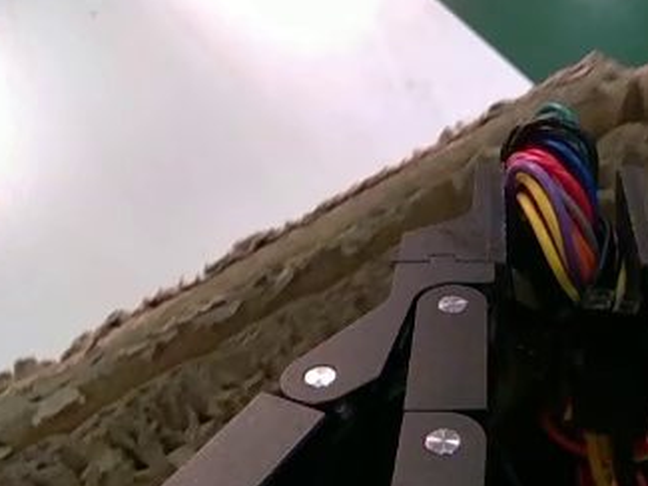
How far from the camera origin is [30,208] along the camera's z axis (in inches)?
23.97

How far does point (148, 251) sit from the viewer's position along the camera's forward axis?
0.559m

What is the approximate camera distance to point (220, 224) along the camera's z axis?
0.556 m

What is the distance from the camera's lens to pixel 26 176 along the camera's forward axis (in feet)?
2.066

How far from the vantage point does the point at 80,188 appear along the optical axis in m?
0.609

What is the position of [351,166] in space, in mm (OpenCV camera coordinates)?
(19, -49, 556)

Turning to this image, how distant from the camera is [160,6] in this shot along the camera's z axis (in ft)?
2.333

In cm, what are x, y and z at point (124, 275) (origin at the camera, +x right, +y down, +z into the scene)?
(-11.3, 1.8, 55.2)

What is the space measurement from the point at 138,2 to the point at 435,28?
0.250 m

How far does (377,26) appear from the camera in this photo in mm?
634

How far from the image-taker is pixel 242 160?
0.585 meters

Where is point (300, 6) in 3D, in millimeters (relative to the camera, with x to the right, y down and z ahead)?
(-16, -180, 668)

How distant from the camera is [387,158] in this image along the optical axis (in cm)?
55.3
